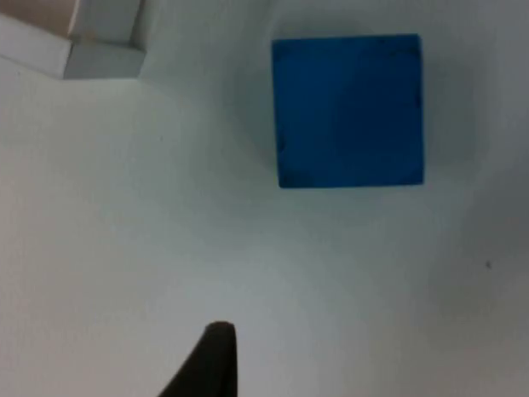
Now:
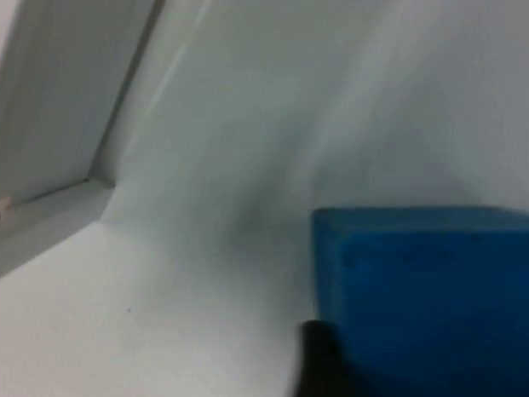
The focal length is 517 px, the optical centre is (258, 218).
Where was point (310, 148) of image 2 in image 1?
[276, 23]
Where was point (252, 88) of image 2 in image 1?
out of view
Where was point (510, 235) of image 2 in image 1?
[378, 41]
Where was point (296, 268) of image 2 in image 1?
[272, 107]
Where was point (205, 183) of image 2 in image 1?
[208, 52]
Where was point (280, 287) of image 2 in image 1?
[262, 121]
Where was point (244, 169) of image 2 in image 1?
[234, 41]
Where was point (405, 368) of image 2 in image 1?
[323, 122]
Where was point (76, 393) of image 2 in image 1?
[135, 199]
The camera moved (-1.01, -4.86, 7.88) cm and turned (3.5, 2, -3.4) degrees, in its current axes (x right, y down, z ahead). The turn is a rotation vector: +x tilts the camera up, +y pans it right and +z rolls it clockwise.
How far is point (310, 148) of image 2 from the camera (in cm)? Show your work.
In image 1: (276, 23)
Lens distortion: small
With the camera's turn undone = (276, 23) rotated by (-3.5, -2, 3.4) degrees = (268, 59)
Parallax in y = 59 - 148 = -89 px
Pixels from centre = 59 - 218 = -159 px
Depth = (focal length * move down - pixels from centre * move ahead) / parallax = (517 * (-4.86) - (-159) * 7.88) / (-89) = (-2512.62 - (-1252.92)) / (-89) = -1259.7 / (-89) = 14.2 cm
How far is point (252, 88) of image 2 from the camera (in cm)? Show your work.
In image 1: out of view, so can't triangulate
Depth ≈ 14.4 cm
